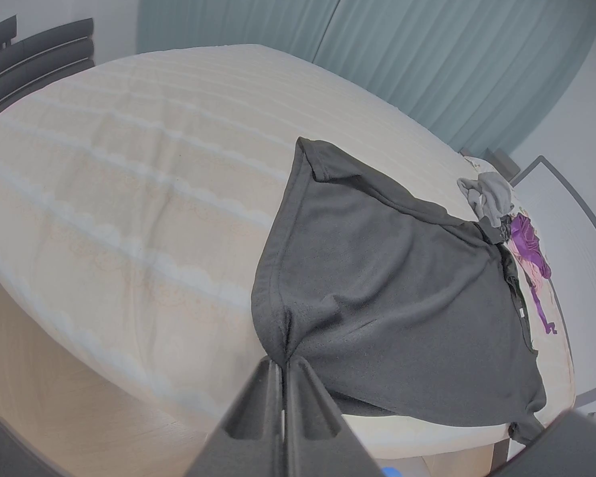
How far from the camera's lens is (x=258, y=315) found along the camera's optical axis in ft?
0.431

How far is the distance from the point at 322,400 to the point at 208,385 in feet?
0.283

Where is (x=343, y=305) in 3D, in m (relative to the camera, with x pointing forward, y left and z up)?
(0.154, -0.036, -0.051)

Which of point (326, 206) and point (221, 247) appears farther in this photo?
point (326, 206)

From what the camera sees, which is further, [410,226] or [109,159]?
[410,226]

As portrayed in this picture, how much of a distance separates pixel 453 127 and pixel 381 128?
130.9 cm

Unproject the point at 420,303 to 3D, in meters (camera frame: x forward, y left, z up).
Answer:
(0.188, -0.124, -0.063)

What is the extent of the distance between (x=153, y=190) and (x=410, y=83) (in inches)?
67.31

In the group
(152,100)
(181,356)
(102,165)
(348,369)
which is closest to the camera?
(181,356)

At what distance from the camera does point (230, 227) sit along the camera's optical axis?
173 millimetres

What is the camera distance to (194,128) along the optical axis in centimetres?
23.6

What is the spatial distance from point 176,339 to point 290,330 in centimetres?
7.5

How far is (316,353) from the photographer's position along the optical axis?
5.04 inches

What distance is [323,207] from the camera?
0.228 meters

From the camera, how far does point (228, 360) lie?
0.113 meters

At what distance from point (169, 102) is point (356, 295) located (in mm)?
369

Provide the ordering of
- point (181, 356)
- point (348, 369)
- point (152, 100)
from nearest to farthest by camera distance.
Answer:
point (181, 356), point (348, 369), point (152, 100)

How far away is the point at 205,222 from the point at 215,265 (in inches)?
1.66

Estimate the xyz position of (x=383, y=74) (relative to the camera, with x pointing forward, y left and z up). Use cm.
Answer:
(117.4, -59.7, 112.7)

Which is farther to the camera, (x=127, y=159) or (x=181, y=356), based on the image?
(x=127, y=159)

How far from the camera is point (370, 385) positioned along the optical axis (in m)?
0.128

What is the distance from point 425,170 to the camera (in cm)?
49.6

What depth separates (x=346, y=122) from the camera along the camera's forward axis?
0.457 metres
